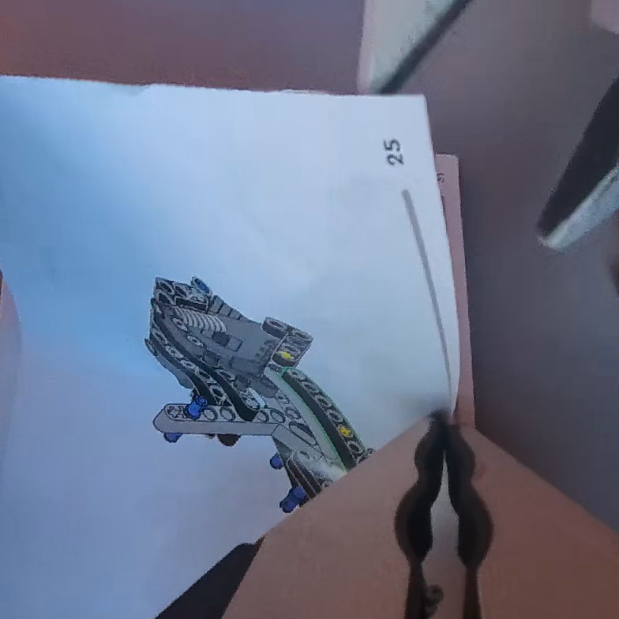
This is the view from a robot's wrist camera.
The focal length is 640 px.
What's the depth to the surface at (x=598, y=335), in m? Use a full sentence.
From where the picture was taken, the surface at (x=598, y=335) is about 0.189 meters away.
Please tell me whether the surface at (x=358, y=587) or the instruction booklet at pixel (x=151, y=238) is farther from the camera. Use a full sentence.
From the camera's viewpoint, the farther of the surface at (x=358, y=587) and the instruction booklet at pixel (x=151, y=238) is the instruction booklet at pixel (x=151, y=238).
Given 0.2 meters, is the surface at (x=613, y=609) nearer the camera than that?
Yes.
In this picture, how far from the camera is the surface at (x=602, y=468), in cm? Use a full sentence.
Looking through the camera, the surface at (x=602, y=468) is about 16.9 centimeters away.
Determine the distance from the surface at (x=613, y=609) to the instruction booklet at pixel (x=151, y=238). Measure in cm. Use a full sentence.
The instruction booklet at pixel (x=151, y=238) lies at a distance from the surface at (x=613, y=609) of about 11.7 centimeters.
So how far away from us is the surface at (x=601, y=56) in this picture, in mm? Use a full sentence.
From the viewpoint of this photo, the surface at (x=601, y=56) is 240 millimeters away.
